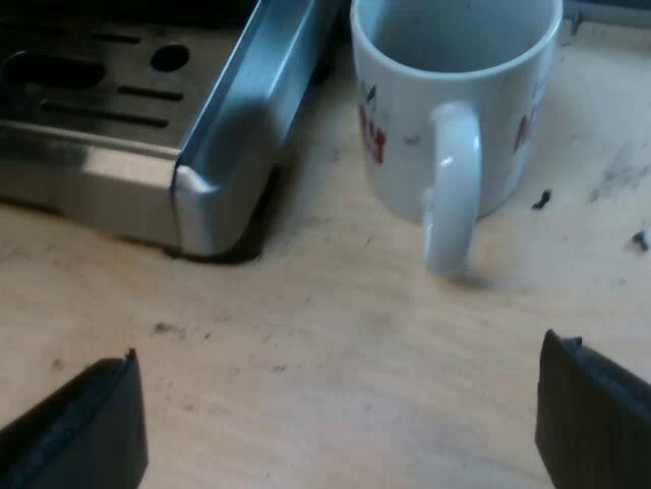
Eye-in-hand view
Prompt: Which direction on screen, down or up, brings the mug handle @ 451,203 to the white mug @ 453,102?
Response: up

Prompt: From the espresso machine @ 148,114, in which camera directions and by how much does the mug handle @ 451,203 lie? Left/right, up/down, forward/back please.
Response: right 5.1 in, down 1.8 in, back 2.3 in

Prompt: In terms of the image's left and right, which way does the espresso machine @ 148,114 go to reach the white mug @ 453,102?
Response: right

